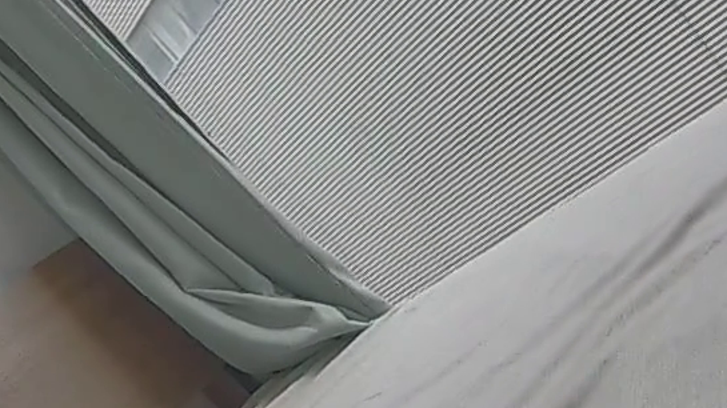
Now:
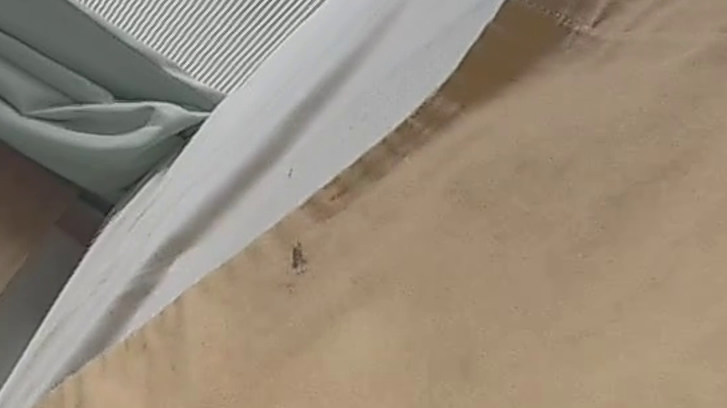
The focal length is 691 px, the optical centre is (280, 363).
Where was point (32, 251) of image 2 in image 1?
out of view
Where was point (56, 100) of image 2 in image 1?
[218, 282]
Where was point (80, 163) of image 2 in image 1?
[232, 346]
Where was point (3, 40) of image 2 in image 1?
[176, 213]
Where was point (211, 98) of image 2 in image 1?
[372, 307]
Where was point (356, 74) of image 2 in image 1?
out of view
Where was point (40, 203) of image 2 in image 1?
[187, 373]
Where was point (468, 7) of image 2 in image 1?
out of view
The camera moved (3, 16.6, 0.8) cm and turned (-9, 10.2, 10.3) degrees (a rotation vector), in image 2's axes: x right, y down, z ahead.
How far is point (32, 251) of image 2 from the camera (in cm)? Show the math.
Same point in image 1: out of view, so can't triangulate
Depth ≈ 119.6 cm
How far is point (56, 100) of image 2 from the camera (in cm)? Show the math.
Same point in image 1: (218, 282)
Lens distortion: too large to triangulate
Depth ≈ 110.4 cm
